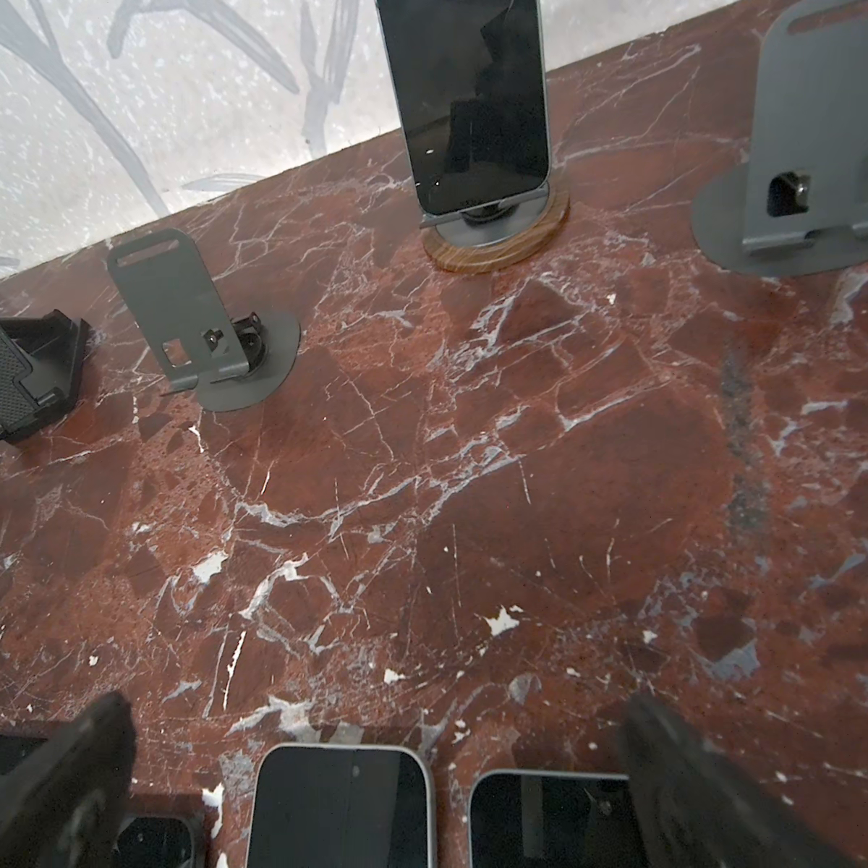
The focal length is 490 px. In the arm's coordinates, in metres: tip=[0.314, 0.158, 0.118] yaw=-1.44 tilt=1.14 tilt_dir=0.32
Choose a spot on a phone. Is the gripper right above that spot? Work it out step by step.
Phone: at (462, 46)
Where the gripper would land: (485, 764)
Offset right in the image ≈ 0.053 m, after correcting for the viewing angle (in raw pixels, the point is left of the landing spot)
Offset up in the image ≈ 0.259 m
Image right, in the arm's axes = (cos(yaw), sin(yaw)) = (cos(-1.44), sin(-1.44)) = (0.130, -0.991)
Image up, in the arm's axes = (-sin(yaw), cos(yaw)) = (0.991, 0.130)
Move = offset right × image right + offset up × image up = 0.053 × (0.130, -0.991) + 0.259 × (0.991, 0.130) = (0.264, -0.019) m
New position = tip + move = (0.314, 0.158) + (0.264, -0.019) = (0.578, 0.139) m
Distance to move = √(0.264² + (-0.019)²) = 0.265 m
Lined up (within 0.02 m)? 0.265 ≥ 0.02, so no
